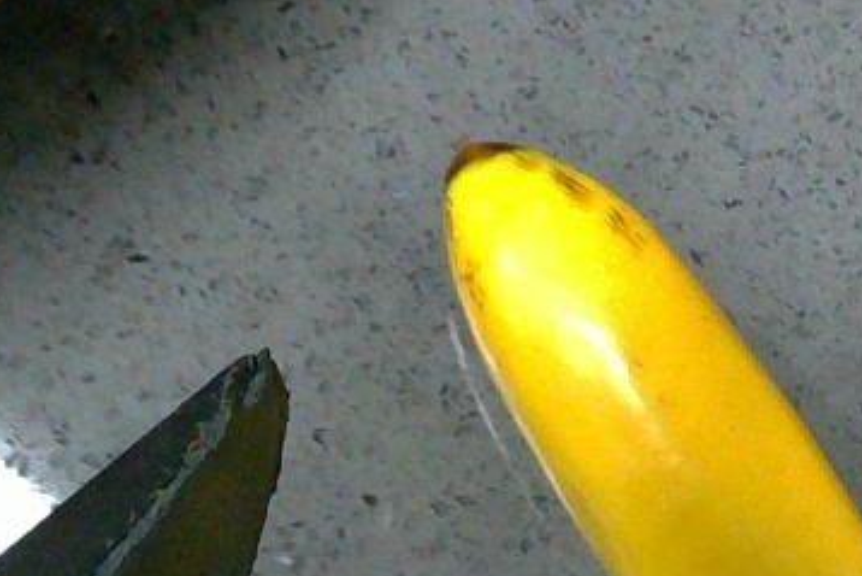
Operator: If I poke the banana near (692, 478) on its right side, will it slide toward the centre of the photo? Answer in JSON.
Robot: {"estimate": "yes"}
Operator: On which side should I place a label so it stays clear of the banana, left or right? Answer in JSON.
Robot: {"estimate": "left"}
